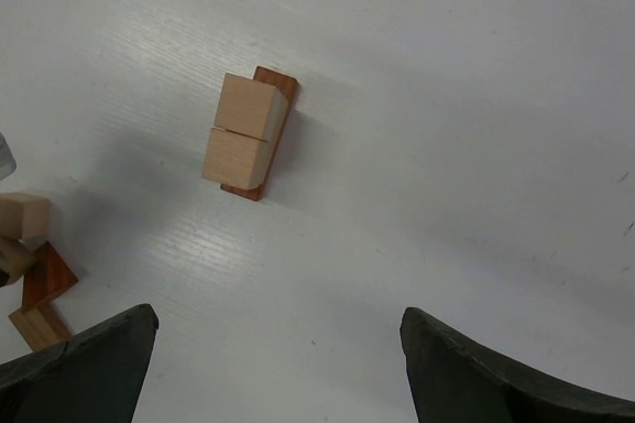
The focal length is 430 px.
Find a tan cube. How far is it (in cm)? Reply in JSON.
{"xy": [17, 215], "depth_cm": 33.2}
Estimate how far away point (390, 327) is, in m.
0.339
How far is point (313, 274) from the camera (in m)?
0.337
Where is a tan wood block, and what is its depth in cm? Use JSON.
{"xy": [2, 252], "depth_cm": 32.3}
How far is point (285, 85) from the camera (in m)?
0.297
